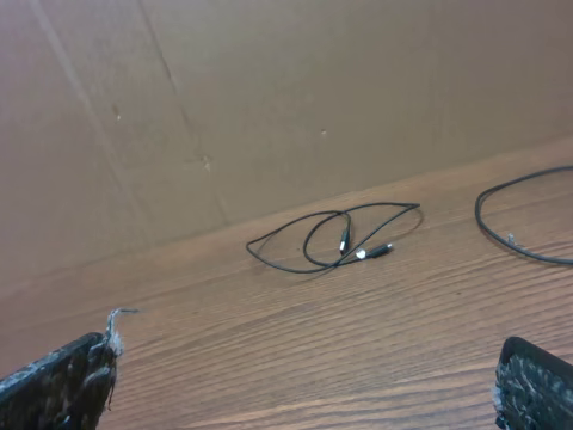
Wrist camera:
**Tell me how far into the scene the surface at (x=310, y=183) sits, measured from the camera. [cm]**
The depth is 62.8 cm.

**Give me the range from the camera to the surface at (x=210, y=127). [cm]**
Maybe 59.8 cm.

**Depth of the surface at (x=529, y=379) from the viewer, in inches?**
Around 3.1 in.

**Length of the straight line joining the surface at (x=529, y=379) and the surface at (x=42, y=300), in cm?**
It comes to 70.8 cm.

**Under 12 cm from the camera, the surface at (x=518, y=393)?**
Yes.

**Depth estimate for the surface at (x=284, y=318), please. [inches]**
The surface at (x=284, y=318) sits about 15.8 in away.

